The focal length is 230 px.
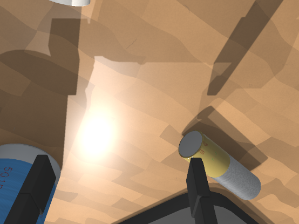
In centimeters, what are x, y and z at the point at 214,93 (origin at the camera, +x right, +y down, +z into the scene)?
(3.9, -1.1, 13.8)

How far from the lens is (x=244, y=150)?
17.0 centimetres

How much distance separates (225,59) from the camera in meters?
0.12

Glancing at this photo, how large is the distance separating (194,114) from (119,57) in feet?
0.20

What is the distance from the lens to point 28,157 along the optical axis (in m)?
0.15

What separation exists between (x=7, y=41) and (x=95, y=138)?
8.0 centimetres

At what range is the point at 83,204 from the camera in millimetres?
213

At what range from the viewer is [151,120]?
0.494 ft

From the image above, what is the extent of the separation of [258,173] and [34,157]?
0.17 metres

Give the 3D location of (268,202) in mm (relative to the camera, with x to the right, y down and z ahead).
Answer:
(110, 83, 214)

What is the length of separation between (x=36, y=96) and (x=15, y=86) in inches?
0.49

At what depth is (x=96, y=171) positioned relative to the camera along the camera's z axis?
0.18m

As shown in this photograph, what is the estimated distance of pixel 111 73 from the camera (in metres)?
0.13

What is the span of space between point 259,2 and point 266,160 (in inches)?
4.73

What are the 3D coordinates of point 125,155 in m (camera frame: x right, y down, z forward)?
(-0.018, 0.033, 0.171)

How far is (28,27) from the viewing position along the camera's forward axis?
11.2cm

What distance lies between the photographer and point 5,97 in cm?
13.7
